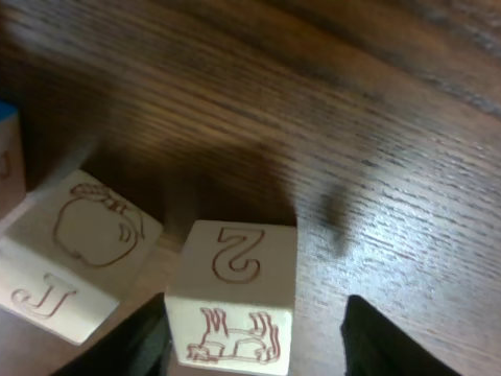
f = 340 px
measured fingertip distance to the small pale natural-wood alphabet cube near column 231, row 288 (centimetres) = 1.8
